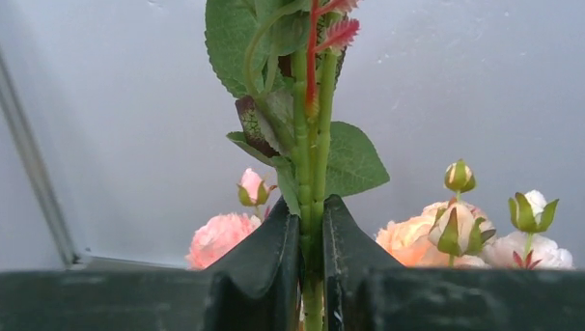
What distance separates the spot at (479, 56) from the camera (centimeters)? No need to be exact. Its depth is about 62 cm.
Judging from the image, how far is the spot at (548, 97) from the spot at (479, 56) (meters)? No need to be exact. It's about 0.13 m.
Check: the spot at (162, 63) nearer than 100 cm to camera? Yes
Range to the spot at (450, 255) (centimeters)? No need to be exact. Approximately 24 cm.
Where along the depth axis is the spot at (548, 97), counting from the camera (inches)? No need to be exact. Somewhere near 24 in.
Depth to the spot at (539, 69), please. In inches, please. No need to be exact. About 24 in from the camera.
